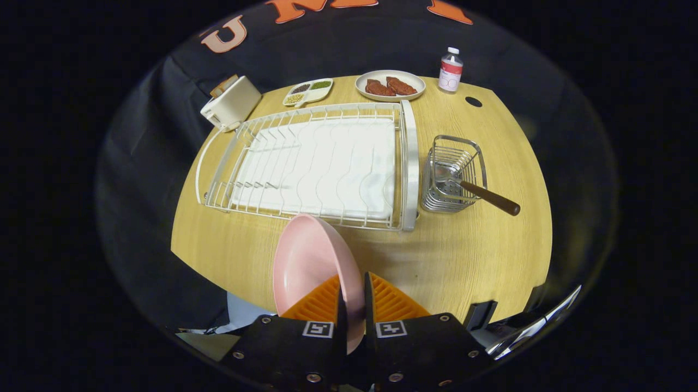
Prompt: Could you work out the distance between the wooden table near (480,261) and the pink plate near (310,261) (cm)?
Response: I get 24.9 cm.

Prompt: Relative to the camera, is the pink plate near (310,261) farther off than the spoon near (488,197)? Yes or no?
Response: Yes.

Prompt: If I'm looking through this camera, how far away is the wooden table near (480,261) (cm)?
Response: Depth: 21.3 cm.

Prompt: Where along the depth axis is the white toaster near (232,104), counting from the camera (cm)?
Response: The camera is 36.7 cm from the white toaster near (232,104).

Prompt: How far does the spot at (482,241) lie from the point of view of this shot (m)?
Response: Depth: 0.222 m.

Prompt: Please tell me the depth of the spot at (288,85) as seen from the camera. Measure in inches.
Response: Depth: 22.0 in.

